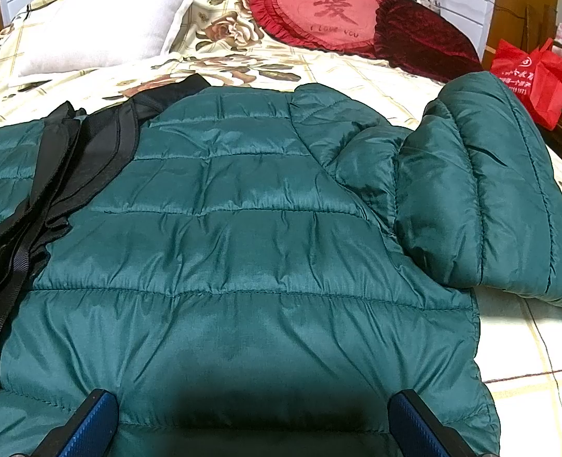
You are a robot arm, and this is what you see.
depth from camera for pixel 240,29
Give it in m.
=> Pixel 240,29 appears at a camera distance of 0.80 m.
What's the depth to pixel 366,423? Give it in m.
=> Pixel 366,423 appears at a camera distance of 0.09 m.
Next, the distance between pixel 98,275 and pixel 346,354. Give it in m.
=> The straight-line distance between pixel 98,275 and pixel 346,354 is 0.10 m.
